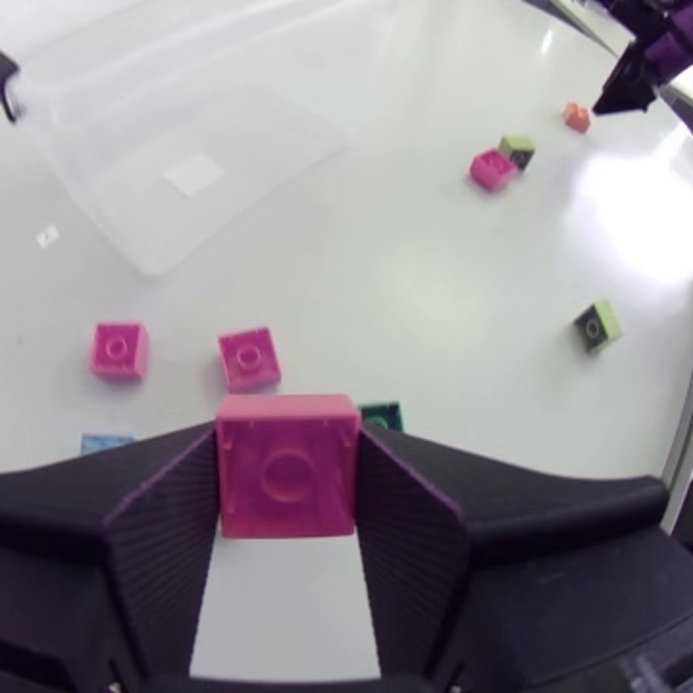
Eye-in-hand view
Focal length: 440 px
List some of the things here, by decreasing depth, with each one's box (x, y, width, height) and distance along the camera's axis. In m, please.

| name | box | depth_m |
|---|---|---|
| green toy block | [499, 135, 36, 36] | 0.347 |
| green toy block | [576, 300, 46, 52] | 0.270 |
| green toy block | [360, 402, 44, 29] | 0.242 |

